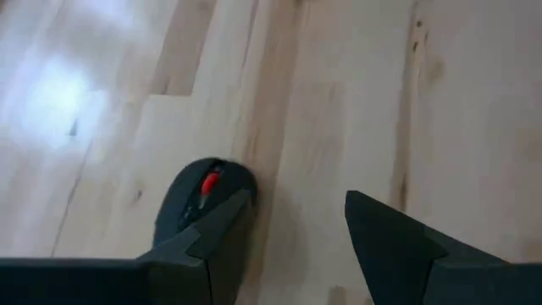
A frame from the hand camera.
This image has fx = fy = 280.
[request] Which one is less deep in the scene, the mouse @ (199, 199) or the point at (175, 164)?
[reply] The mouse @ (199, 199).
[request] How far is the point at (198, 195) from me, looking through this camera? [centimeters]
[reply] Roughly 17.2 centimeters.
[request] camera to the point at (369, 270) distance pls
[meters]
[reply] Roughly 0.086 meters.
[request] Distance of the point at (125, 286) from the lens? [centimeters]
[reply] Roughly 3.6 centimeters.
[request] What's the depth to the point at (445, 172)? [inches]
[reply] Roughly 6.9 inches.
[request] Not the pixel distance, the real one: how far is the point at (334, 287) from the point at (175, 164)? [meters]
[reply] Roughly 0.146 meters.
